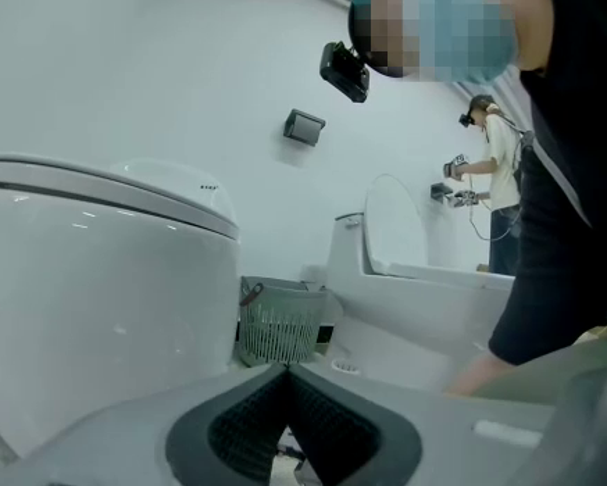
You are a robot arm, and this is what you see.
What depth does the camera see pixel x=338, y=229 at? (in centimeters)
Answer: approx. 84.2 centimeters
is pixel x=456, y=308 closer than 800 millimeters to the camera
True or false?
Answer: true
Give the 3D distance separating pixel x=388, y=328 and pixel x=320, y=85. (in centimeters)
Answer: approx. 129.1 centimeters
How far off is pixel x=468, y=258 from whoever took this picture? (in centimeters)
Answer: approx. 171.8 centimeters
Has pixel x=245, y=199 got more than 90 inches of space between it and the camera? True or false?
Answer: false
